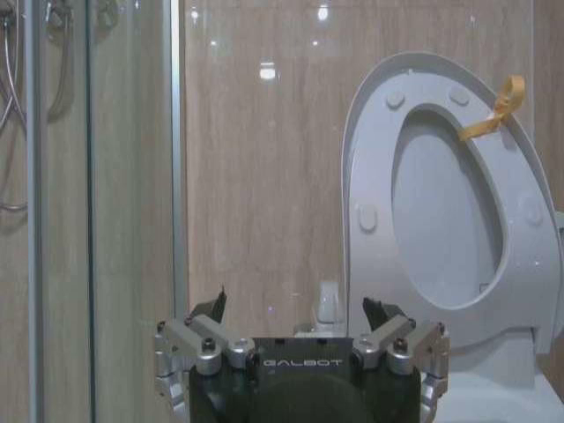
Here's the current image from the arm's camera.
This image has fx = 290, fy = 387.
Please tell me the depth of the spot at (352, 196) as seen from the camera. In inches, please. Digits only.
20.6
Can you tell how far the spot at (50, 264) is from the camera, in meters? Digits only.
0.378
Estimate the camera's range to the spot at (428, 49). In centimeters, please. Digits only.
88.7
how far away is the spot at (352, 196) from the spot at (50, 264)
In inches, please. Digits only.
18.3
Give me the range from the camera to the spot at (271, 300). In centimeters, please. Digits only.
83.0
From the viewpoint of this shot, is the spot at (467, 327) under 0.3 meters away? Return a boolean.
False
